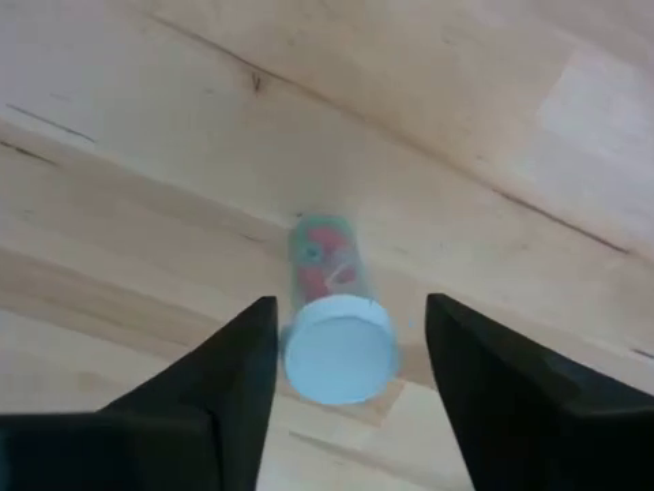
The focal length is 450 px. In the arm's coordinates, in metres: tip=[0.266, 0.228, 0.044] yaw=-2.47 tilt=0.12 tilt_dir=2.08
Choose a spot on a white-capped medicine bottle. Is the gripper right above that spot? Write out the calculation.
White-capped medicine bottle: pixel (329, 321)
Where the gripper would land: (360, 317)
Gap right in the image ≈ -0.007 m
Gap up in the image ≈ 0.008 m
Image right, in the arm's axes = (cos(yaw), sin(yaw)) = (cos(-2.47), sin(-2.47)) = (-0.783, -0.622)
Image up, in the arm's axes = (-sin(yaw), cos(yaw)) = (0.622, -0.783)
Move = gap right × image right + gap up × image up = -0.007 × (-0.783, -0.622) + 0.008 × (0.622, -0.783) = (0.010, -0.002) m
Goal = tip + move = (0.266, 0.228) + (0.010, -0.002) = (0.276, 0.226) m
Distance to move = √(0.010² + (-0.002)²) = 0.010 m
Lined up (within 0.02 m)? 0.010 < 0.02, so yes
